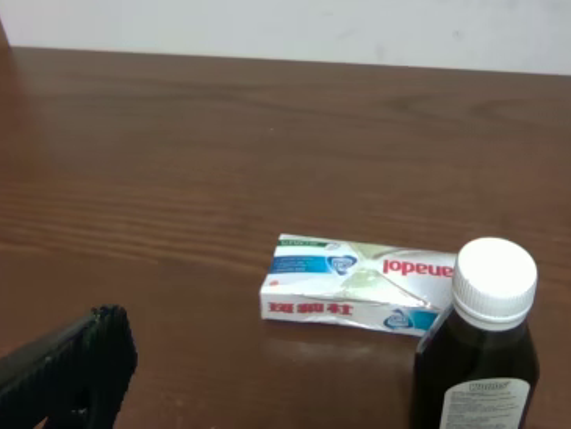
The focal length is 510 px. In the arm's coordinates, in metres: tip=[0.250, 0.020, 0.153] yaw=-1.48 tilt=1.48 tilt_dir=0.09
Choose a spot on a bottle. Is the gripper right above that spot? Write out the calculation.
Bottle: pixel (474, 359)
Spot straight below the gripper: below the picture
Gap right in the picture: about 0.046 m
Gap up in the picture: about 0.059 m
Picture right, in the arm's axes = (cos(yaw), sin(yaw)) = (cos(-1.48), sin(-1.48)) = (0.091, -0.996)
Picture up, in the arm's axes = (-sin(yaw), cos(yaw)) = (0.996, 0.091)
Move = gap right * picture right + gap up * picture up = 0.046 * (0.091, -0.996) + 0.059 * (0.996, 0.091) = (0.063, -0.040) m
Goal = tip + move = (0.250, 0.020) + (0.063, -0.040) = (0.313, -0.020) m
Distance to move = sqrt(0.063^2 + (-0.040)^2) = 0.075 m
Lined up (within 0.02 m)? 0.075 >= 0.02, so no
